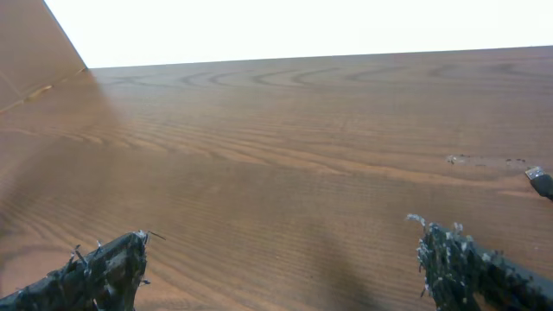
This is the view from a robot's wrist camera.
<question>Compute the distance from the fingertips to the wooden side board located at (x=265, y=159).</question>
<answer>It's 29.0 cm.</answer>
